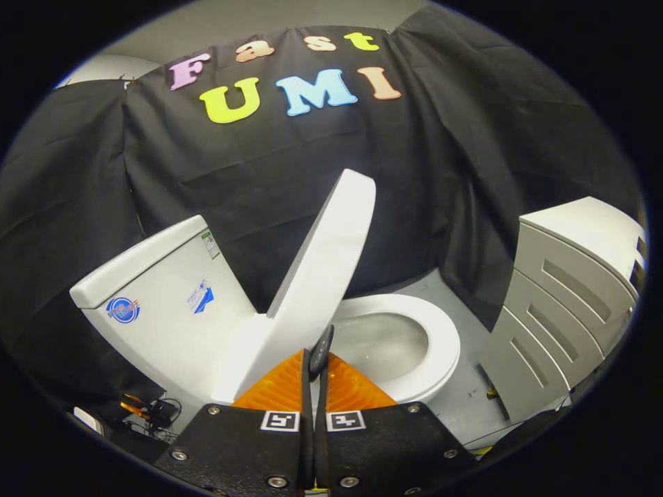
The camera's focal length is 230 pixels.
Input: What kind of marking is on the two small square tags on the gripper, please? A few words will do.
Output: Black-and-white square marker patterns
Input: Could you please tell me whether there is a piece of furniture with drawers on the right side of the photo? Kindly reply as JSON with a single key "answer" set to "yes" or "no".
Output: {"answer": "yes"}
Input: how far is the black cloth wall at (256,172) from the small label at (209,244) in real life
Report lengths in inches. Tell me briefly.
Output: Around 24.2 inches.
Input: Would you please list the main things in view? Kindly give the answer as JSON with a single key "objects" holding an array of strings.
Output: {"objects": ["white toilet", "drawer cabinet", "black cloth backdrop", "colorful letters", "gripper with orange fingers", "cables"]}
